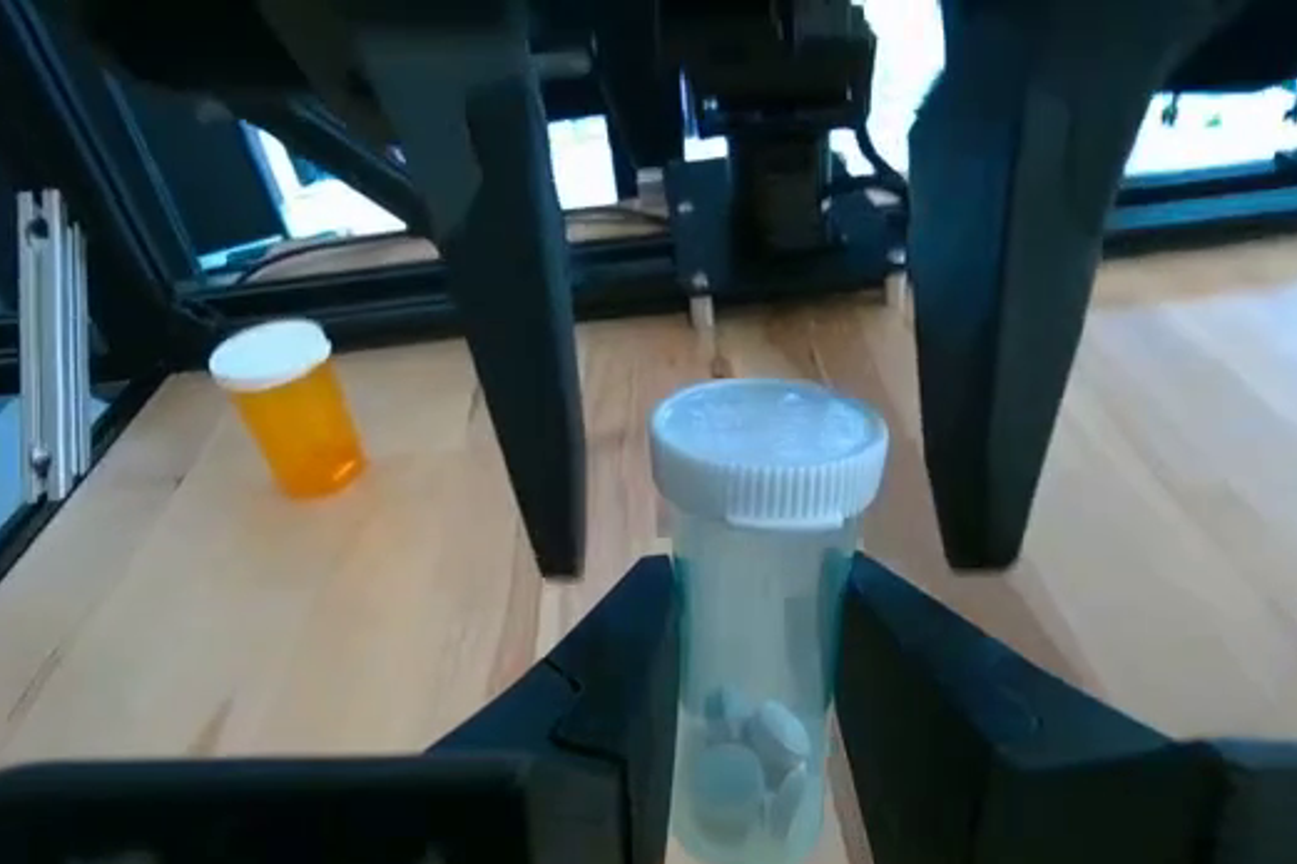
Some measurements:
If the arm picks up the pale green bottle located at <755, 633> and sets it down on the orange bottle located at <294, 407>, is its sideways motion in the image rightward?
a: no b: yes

a

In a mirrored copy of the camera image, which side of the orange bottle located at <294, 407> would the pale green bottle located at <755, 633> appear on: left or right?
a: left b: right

a

